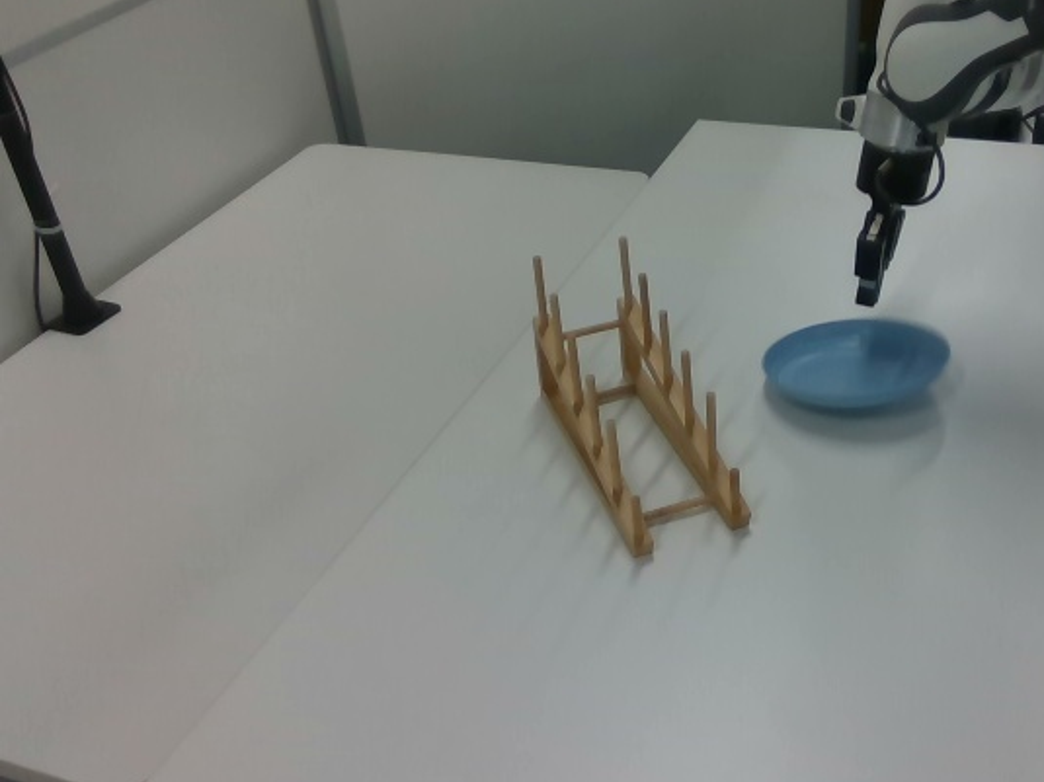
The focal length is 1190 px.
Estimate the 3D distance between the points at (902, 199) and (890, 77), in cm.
18.1
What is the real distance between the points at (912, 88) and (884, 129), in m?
0.137
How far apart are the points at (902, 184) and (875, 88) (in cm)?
10.1
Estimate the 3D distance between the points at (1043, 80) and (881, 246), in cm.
22.0
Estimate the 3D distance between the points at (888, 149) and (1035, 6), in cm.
25.5
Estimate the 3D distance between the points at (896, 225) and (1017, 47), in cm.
28.3
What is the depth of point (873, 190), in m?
1.248
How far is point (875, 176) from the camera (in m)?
1.242
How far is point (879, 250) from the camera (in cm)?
124.8
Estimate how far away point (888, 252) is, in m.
1.285
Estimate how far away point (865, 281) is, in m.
1.309
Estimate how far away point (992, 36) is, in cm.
102.0
